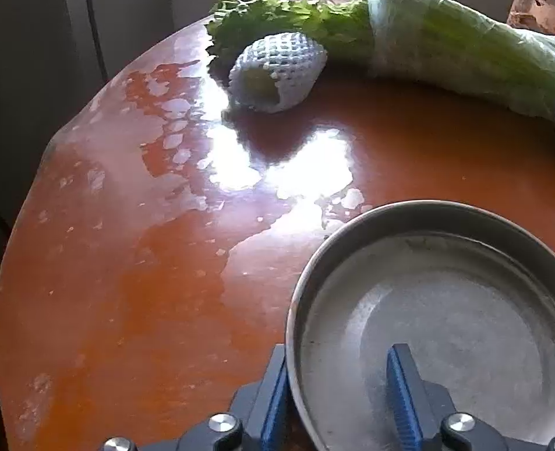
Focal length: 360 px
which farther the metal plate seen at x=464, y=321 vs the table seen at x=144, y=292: the table
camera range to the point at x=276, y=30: 23.8 centimetres
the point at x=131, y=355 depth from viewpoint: 13.3 centimetres
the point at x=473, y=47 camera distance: 21.8 centimetres
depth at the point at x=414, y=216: 15.1 centimetres
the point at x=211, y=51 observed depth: 29.0 centimetres
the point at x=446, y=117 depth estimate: 24.2 centimetres
